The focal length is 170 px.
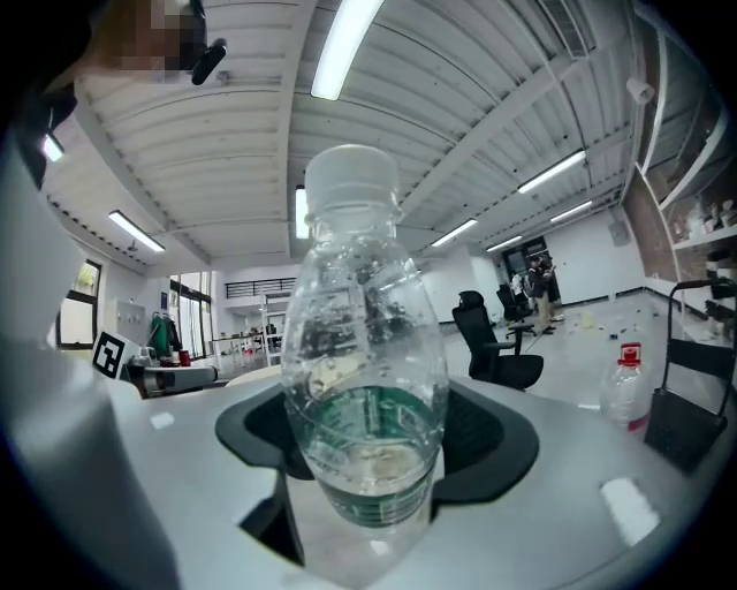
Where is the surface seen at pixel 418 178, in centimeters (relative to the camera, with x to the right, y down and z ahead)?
(61.7, -160.1, 216.6)

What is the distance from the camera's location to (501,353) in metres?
2.56

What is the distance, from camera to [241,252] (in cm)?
311.2

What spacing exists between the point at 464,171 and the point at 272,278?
20.396 ft

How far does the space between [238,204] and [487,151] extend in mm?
3408

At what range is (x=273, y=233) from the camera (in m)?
2.80

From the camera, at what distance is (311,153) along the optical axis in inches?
58.89

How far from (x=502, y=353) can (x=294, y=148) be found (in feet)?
13.56

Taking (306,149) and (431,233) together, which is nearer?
(306,149)

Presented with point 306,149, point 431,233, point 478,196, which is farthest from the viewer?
point 431,233

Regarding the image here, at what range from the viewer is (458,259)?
4910mm

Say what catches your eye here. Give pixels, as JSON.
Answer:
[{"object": "clear bottle", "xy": [362, 345]}]

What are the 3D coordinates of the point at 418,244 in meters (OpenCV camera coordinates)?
(1.226, -1.297, 4.708)

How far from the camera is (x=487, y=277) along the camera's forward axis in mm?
4749

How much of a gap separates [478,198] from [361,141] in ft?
8.11

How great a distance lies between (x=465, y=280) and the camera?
4790mm

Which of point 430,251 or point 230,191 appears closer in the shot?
point 230,191

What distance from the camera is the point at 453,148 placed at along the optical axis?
1642 millimetres
